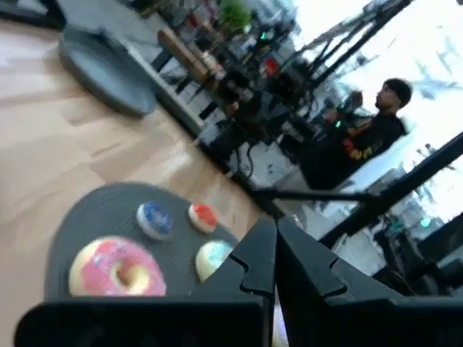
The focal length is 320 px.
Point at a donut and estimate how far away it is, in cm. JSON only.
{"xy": [115, 270], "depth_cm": 26.4}
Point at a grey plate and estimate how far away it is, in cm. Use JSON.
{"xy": [106, 71], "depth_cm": 60.1}
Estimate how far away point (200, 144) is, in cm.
75.1
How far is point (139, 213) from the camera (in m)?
0.38
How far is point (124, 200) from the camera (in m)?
0.39
